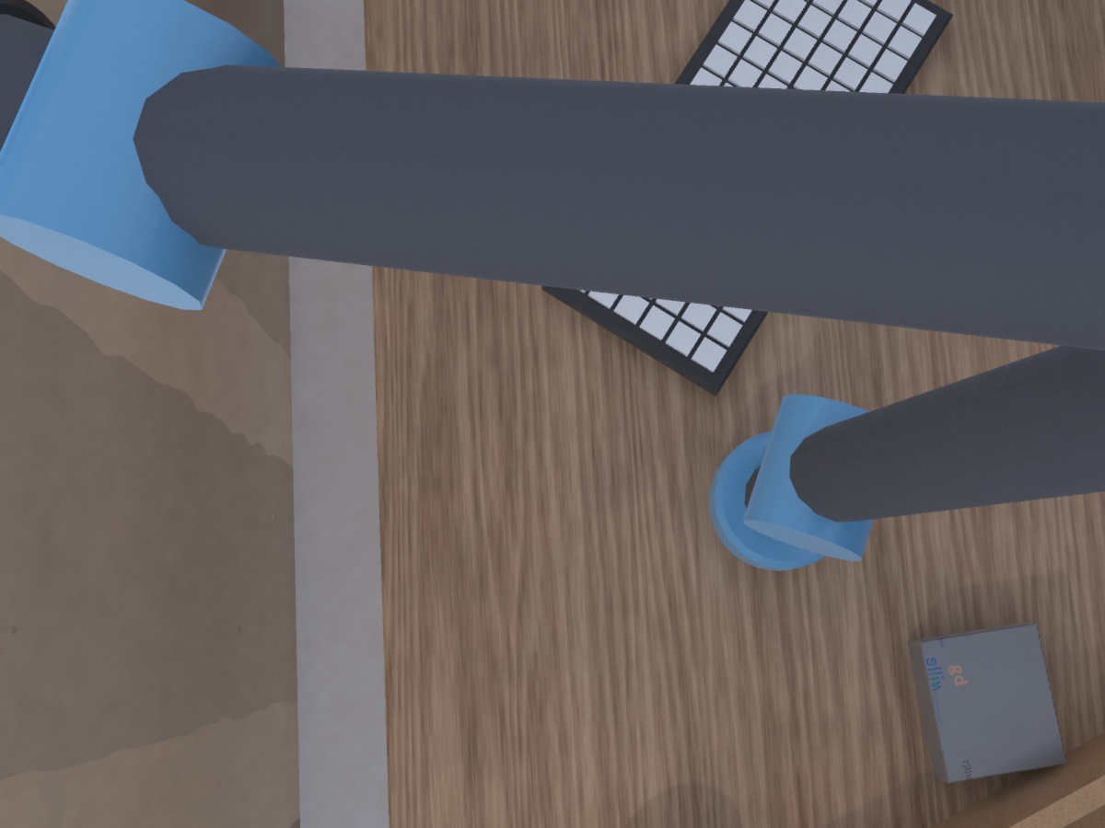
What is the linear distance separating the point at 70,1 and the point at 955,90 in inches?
25.44

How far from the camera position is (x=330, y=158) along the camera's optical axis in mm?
302

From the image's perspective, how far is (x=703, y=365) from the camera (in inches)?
31.37

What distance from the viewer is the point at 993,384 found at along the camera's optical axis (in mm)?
434

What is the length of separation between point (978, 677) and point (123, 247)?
59.4cm

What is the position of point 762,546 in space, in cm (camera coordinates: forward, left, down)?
(75.9, -12.5, 7.8)

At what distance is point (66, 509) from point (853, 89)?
58.4cm

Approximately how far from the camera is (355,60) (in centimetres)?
174.0

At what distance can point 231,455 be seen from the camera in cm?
131.3

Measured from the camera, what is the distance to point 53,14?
867mm

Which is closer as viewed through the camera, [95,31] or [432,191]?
[432,191]

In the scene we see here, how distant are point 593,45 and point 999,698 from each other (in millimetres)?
485

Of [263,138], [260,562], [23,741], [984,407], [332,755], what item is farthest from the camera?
[332,755]

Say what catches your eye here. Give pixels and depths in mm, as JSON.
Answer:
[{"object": "box", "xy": [986, 703], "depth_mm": 751}]

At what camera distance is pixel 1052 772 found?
2.463ft

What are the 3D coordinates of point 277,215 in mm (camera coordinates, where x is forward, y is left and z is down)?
(316, 68, -49)

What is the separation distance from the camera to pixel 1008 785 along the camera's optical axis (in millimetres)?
769

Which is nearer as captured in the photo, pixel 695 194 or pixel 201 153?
pixel 695 194
